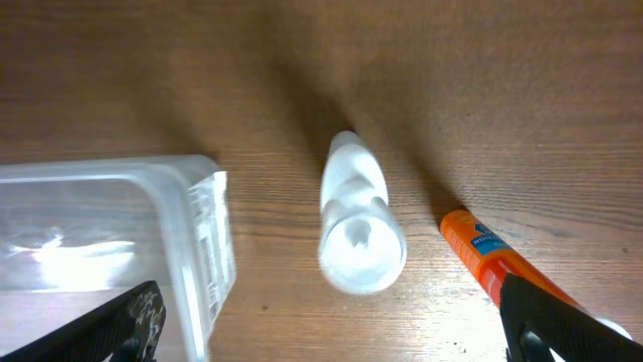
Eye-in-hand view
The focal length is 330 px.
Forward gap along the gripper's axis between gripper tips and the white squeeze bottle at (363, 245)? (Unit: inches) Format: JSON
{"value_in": 1.5}
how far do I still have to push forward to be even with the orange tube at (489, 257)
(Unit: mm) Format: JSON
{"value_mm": 75}
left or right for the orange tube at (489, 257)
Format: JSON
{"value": "right"}
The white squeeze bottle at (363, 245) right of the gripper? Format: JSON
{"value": true}
